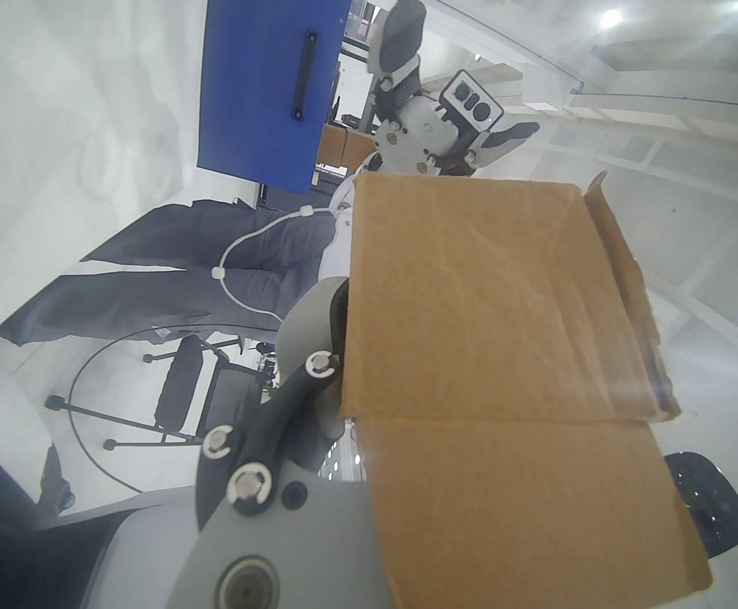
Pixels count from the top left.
[request] I wonder if the cardboard at 496,323 is further away from the camera than the spot at pixel 411,131. Yes or no?
[reply] no
[request] If you measured straight from the cardboard at 496,323 to the spot at pixel 411,131 with a ruler, what would you get, in inches?
[reply] approx. 8.9 inches
[request] Between the spot at pixel 612,94 and the spot at pixel 560,123, which is further from where the shot was taken?
[reply] the spot at pixel 560,123
[request] does the spot at pixel 356,390 sit further than 3.5 inches away from the lens
Yes or no?
[reply] no
